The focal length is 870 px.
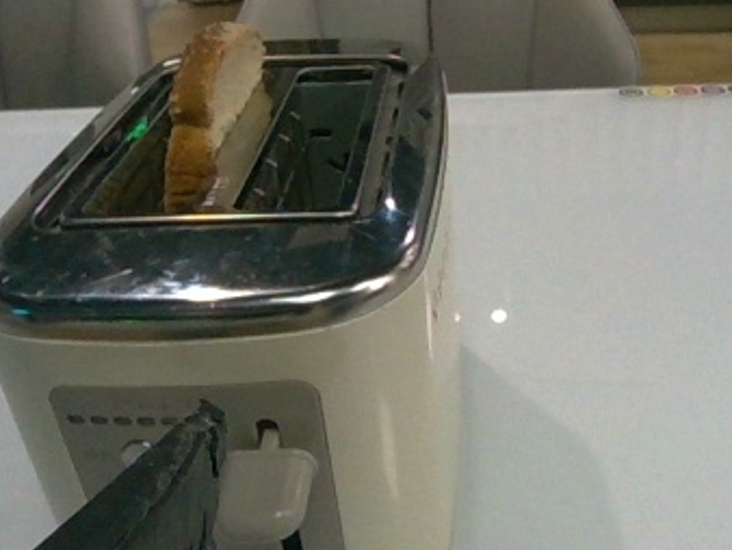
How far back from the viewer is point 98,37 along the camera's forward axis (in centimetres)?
101.7

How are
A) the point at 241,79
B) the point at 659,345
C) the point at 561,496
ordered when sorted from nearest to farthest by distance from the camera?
the point at 241,79
the point at 561,496
the point at 659,345

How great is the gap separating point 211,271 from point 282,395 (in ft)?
0.14

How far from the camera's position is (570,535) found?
406 mm

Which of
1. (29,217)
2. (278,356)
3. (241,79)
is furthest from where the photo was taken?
(241,79)

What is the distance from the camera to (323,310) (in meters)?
0.26

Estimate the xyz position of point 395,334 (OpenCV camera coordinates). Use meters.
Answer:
(0.010, 0.019, 0.277)

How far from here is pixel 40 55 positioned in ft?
3.53

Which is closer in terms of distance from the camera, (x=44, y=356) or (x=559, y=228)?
(x=44, y=356)

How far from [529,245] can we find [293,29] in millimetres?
496

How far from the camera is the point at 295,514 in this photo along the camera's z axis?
10.16 inches

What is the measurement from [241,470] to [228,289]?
55mm

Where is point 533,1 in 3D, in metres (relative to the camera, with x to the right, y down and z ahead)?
(0.200, -0.326, 0.994)

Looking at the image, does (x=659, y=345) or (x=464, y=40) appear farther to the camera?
(x=464, y=40)

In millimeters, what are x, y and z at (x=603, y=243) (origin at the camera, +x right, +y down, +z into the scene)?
(173, -23, 614)

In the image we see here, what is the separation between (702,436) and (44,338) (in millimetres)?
335

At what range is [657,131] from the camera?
0.76m

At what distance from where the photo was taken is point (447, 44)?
3.408 feet

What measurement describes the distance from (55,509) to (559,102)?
638 mm

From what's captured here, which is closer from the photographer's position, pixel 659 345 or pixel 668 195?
pixel 659 345

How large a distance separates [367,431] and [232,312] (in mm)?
62

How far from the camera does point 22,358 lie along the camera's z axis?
0.28 metres

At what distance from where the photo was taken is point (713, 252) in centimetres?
59.1
